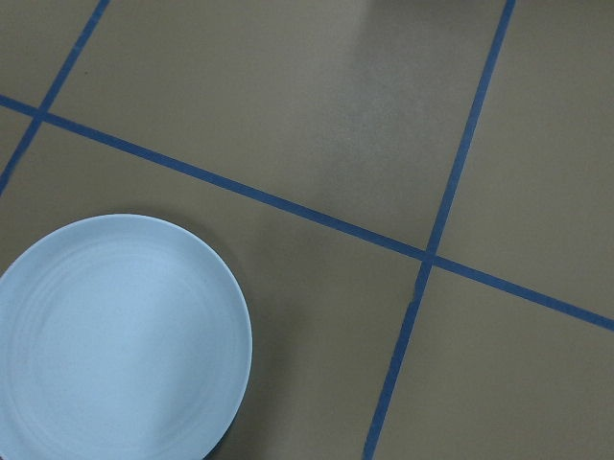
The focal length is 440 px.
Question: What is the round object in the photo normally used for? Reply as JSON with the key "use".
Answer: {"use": "holding or serving food"}

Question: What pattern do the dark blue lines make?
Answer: The dark blue lines cross each other to form a grid of large rectangles.

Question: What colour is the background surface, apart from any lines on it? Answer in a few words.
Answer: A flat, brownish-grey surface

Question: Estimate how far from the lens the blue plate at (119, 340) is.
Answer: 15.4 in

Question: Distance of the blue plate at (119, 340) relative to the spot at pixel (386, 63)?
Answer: 14.7 in

